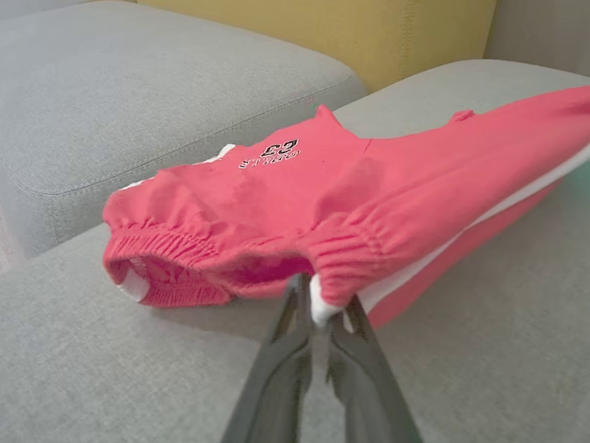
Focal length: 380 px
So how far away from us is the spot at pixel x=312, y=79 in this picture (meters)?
Approximately 0.621 m
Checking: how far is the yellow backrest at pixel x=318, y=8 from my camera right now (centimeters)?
Approximately 73.6 cm
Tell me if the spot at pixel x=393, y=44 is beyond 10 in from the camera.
Yes
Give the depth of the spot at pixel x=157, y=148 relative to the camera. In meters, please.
Approximately 0.484 m
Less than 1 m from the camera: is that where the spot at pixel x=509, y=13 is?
Yes
